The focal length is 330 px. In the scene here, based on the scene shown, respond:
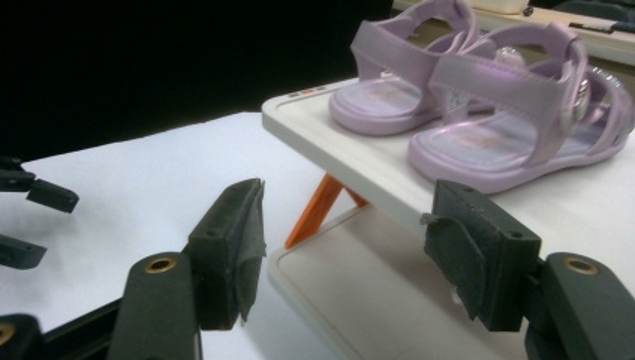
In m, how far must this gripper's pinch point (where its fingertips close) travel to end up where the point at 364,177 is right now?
0.052

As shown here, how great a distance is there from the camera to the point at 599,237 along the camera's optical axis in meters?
0.141

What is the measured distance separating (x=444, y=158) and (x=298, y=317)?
0.197 m

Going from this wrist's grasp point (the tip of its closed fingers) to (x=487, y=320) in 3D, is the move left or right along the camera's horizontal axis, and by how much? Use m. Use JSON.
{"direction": "right", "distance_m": 0.030}

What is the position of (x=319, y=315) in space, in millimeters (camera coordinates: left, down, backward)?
(-2, 116, -278)

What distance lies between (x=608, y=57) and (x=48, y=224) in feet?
4.954

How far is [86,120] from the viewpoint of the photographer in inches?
35.37

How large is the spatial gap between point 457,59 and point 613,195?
0.359ft

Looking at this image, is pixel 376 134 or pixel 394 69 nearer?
pixel 394 69

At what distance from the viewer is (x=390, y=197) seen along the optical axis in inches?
5.98

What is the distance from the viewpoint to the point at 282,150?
510mm

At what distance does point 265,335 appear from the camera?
0.270 metres

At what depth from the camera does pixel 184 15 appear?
0.947 m

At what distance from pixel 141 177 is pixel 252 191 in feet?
1.317

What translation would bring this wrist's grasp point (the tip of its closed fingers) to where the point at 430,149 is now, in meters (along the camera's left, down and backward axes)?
(-0.049, -0.022, -0.054)

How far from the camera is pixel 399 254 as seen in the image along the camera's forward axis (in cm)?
33.9

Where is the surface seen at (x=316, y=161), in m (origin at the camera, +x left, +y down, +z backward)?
(0.000, -0.011, -0.187)

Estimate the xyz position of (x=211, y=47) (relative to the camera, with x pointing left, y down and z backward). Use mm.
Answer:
(339, -428, -1047)

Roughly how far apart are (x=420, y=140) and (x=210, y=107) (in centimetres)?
109.5

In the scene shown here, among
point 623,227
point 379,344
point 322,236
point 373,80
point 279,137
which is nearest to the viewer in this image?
point 623,227

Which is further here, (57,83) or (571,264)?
(57,83)

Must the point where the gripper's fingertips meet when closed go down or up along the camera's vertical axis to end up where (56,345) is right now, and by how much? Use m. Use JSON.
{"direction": "down", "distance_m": 0.023}

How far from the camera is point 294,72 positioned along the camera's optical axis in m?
1.344

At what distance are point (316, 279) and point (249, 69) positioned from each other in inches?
40.96

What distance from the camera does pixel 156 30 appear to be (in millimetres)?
912

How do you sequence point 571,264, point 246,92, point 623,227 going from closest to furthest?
1. point 571,264
2. point 623,227
3. point 246,92

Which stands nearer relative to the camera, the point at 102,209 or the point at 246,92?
the point at 102,209
